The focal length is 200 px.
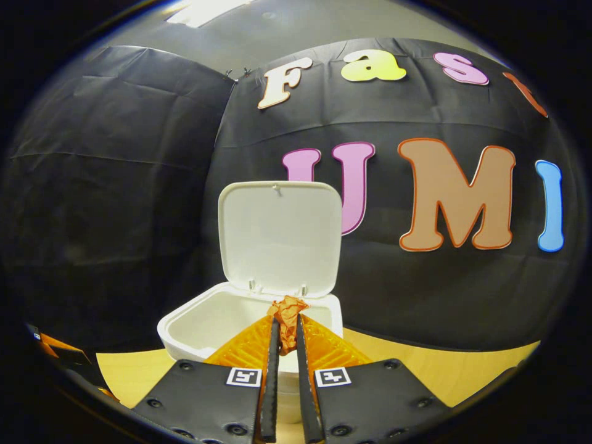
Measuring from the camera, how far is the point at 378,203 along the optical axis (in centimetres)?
52.4

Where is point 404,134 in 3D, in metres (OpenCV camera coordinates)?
(0.296, -0.278, 0.449)

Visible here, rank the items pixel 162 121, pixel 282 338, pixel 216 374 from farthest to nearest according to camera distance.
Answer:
pixel 162 121, pixel 282 338, pixel 216 374

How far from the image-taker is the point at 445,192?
0.38 metres

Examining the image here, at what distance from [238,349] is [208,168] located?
1.03 m

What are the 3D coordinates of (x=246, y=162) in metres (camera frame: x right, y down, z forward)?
(-0.204, -0.294, 0.822)

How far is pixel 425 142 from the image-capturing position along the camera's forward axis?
1.314 ft

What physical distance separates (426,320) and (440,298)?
0.266ft

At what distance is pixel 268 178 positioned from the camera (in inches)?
29.22

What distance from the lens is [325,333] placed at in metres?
0.11

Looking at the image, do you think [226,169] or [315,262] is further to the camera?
[226,169]

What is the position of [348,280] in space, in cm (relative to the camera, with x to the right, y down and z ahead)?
(16.1, 19.4, 57.2)

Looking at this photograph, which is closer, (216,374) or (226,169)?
(216,374)

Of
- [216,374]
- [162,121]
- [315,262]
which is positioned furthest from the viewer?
[162,121]

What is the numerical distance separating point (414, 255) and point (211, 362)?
525 mm

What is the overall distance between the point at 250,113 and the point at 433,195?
2.811ft

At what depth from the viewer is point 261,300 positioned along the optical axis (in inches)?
11.54

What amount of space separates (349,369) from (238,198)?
0.971 ft

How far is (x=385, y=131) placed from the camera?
489 mm

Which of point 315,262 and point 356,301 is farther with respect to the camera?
point 356,301

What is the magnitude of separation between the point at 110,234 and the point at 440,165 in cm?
122.6

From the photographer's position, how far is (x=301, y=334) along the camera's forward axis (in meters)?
0.11

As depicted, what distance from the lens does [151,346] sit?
2.306ft
